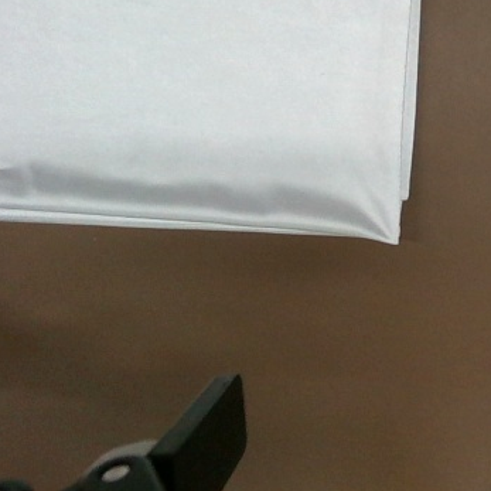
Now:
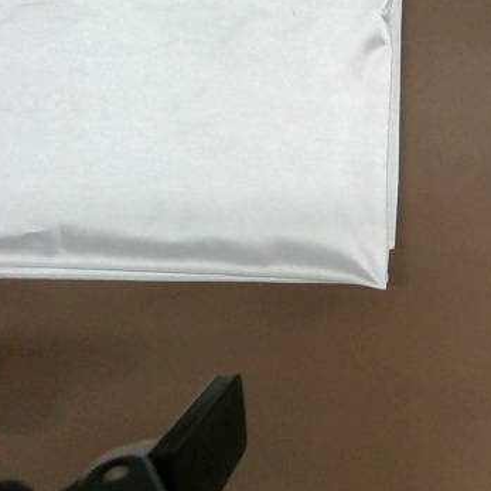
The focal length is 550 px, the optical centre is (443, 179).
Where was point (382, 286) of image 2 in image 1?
[394, 241]
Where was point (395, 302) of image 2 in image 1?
[407, 259]
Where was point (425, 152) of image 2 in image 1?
[446, 92]
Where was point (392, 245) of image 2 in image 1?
[406, 196]
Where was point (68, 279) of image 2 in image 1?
[41, 222]
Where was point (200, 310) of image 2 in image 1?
[190, 261]
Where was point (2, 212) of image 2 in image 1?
out of view
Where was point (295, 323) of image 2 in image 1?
[295, 278]
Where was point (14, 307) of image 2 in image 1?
out of view
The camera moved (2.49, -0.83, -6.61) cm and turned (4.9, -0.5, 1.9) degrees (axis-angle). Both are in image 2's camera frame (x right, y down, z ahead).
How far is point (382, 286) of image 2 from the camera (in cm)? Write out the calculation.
Match in image 1: (394, 241)
Lens distortion: small
Without the rotation = (394, 241) rotated by (-4.9, 0.5, -1.9) degrees = (401, 291)
Parallax in x = 401 - 382 = 19 px
Pixels from centre = 401 - 443 = -42 px
Depth = (focal length * move right - pixels from centre * move ahead) / parallax = (550 * 2.49 - (-42) * (-6.61)) / 19 = (1369.5 - 277.62) / 19 = 1091.88 / 19 = 57.5 cm
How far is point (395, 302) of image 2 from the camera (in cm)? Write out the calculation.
Match in image 1: (407, 259)
Lens distortion: small
Without the rotation = (407, 259) rotated by (-4.9, 0.5, -1.9) degrees = (415, 309)
Parallax in x = 415 - 395 = 20 px
Pixels from centre = 415 - 443 = -28 px
Depth = (focal length * move right - pixels from centre * move ahead) / parallax = (550 * 2.49 - (-28) * (-6.61)) / 20 = (1369.5 - 185.08) / 20 = 1184.42 / 20 = 59.2 cm
